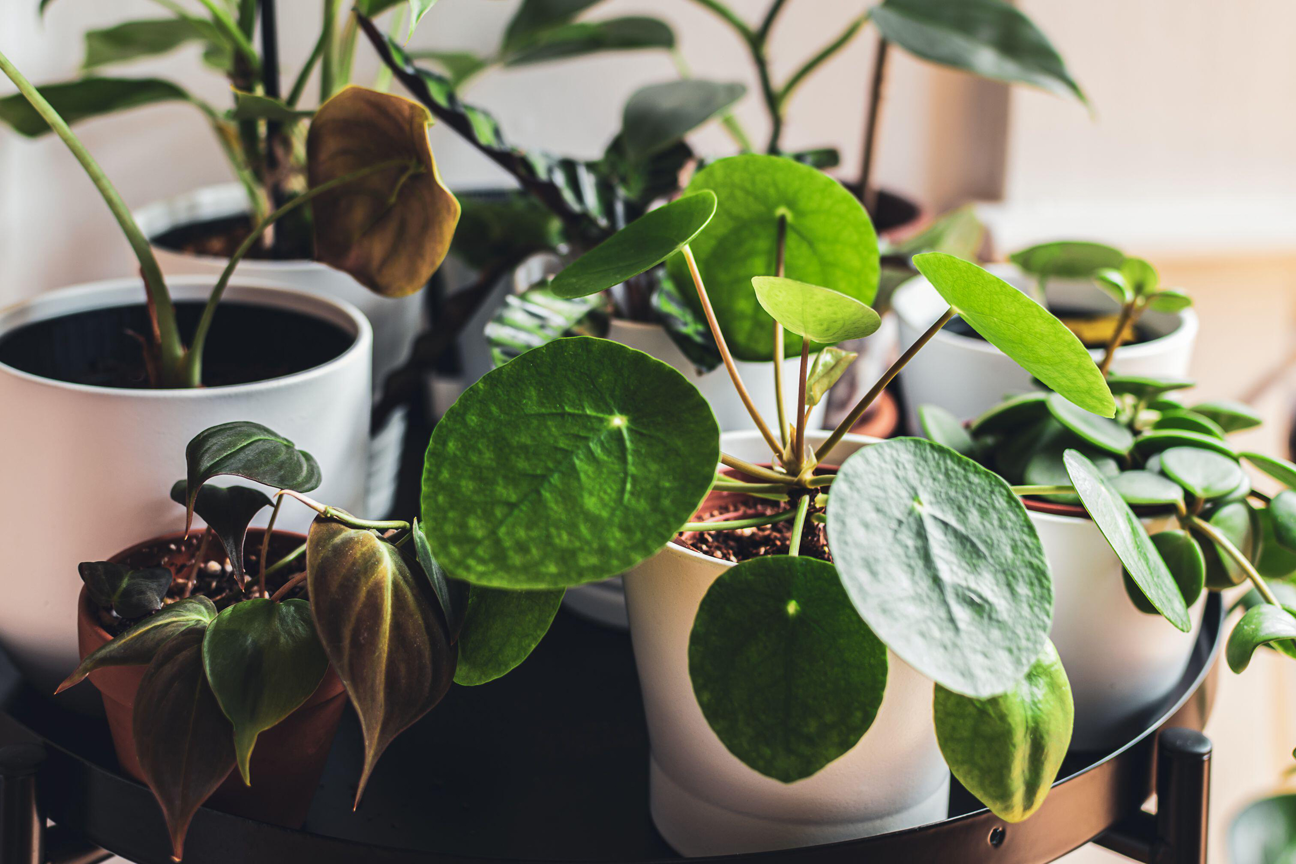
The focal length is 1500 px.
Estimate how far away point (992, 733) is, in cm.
48.4
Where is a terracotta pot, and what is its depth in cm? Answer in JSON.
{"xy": [274, 750], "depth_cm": 51.7}
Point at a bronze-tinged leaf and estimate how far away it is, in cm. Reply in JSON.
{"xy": [376, 631], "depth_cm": 47.9}
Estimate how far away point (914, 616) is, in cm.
43.0
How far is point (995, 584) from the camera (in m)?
0.45
